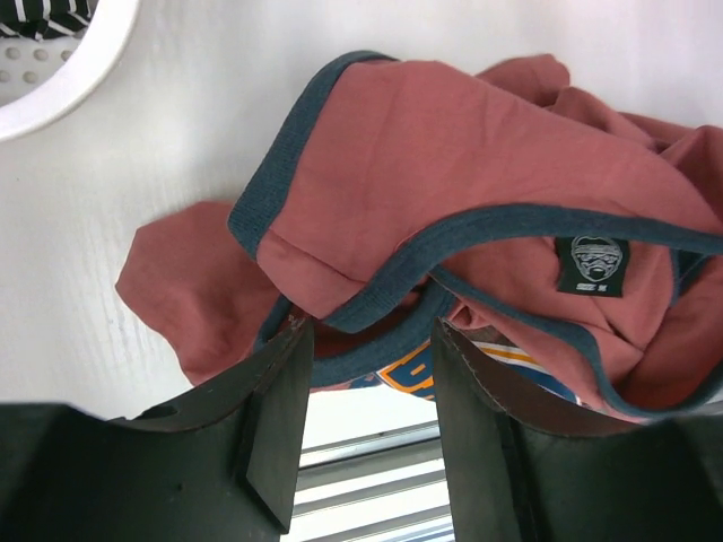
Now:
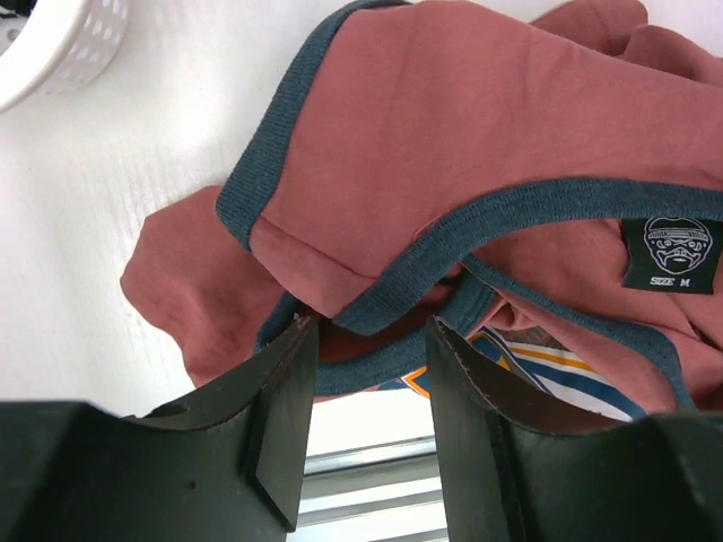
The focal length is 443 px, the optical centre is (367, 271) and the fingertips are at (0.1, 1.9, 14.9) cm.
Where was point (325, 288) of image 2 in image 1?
[321, 292]
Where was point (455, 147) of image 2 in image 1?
[429, 176]
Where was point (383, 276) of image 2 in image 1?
[372, 281]
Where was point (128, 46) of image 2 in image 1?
[123, 71]
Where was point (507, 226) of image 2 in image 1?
[469, 241]
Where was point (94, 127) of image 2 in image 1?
[86, 142]
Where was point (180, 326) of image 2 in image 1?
[176, 329]
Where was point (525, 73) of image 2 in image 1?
[484, 121]
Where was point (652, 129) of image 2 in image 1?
[577, 167]
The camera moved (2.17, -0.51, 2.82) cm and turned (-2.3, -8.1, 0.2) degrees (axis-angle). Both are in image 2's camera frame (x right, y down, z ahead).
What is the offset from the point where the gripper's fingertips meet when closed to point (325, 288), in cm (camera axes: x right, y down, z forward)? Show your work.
Same point in image 1: (321, 292)
Lens distortion: small
Without the rotation = (321, 292) rotated by (2.3, 8.1, -0.2) degrees = (384, 274)
Disparity in x = 384 − 325 = 59 px
Pixels from centre = 384 − 367 = 17 px
Depth = (focal length × move right − pixels from centre × move ahead) / disparity = (443 × 2.17 − 17 × 2.82) / 59 = (961.31 − 47.94) / 59 = 913.37 / 59 = 15.5 cm
Right of the camera = (x − centre x) × depth / focal length = (325 − 367) × 15.5 / 443 = -1.5 cm
Down from the camera = (y − centre y) × depth / focal length = (288 − 271) × 15.5 / 443 = 0.6 cm
Offset = (right, down, depth) − fingertips = (-1.5, 0.6, 15.5) − (0.1, 1.9, 14.9) = (-1.6, -1.3, 0.6) cm
Between the fingers? maybe
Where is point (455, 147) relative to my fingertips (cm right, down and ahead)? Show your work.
Same point in image 1: (429, 176)
Lens distortion: small
Without the rotation = (429, 176) rotated by (2.3, 8.1, -0.2) degrees = (495, 154)
Disparity in x = 495 − 455 = 40 px
Pixels from centre = 495 − 367 = 128 px
Depth = (focal length × move right − pixels from centre × move ahead) / disparity = (443 × 2.17 − 128 × 2.82) / 40 = (961.31 − 360.96) / 40 = 600.35 / 40 = 15.0 cm
Right of the camera = (x − centre x) × depth / focal length = (455 − 367) × 15.0 / 443 = 3.0 cm
Down from the camera = (y − centre y) × depth / focal length = (147 − 271) × 15.0 / 443 = -4.2 cm
Offset = (right, down, depth) − fingertips = (3.0, -4.2, 15.0) − (0.1, 1.9, 14.9) = (2.9, -6.1, 0.1) cm
Between the fingers? no
